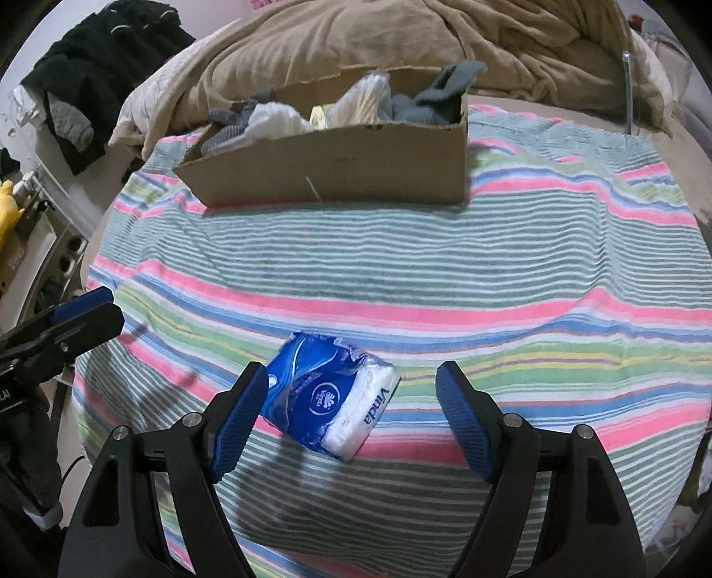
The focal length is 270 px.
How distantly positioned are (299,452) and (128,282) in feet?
0.81

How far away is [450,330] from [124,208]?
0.48 meters

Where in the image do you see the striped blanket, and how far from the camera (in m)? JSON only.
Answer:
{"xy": [400, 276], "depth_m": 0.164}

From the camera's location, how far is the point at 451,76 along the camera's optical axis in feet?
0.49

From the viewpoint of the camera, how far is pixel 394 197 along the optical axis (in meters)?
0.18

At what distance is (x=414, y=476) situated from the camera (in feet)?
0.29

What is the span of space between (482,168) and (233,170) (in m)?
0.20

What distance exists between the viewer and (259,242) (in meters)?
0.20

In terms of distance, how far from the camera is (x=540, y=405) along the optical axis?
8.6cm

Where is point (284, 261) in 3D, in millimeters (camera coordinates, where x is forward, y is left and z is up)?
(192, 49, 21)

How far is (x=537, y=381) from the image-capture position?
0.303ft

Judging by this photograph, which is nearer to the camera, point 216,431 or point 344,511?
point 216,431

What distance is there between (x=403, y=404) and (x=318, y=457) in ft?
0.16

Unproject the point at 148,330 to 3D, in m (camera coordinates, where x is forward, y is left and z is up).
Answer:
(0.184, 0.172, -0.033)

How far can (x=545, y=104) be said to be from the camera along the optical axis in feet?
0.96

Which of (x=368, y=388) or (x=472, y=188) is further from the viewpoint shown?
(x=472, y=188)

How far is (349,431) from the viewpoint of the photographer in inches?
4.41

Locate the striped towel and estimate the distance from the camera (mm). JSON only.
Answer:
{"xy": [445, 266], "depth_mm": 159}

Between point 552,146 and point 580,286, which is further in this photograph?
point 552,146
